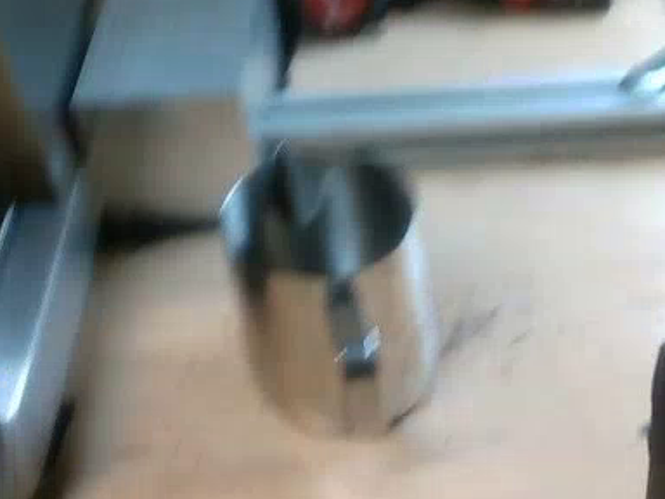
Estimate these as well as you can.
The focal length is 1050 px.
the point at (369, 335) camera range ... 35.6 cm.
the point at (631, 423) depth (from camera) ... 40.9 cm.
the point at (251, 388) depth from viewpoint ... 44.0 cm.
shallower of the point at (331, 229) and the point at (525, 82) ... The point at (331, 229).
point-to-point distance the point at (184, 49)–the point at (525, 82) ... 16.8 cm.
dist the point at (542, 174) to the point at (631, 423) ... 15.4 cm.
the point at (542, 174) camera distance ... 52.3 cm.
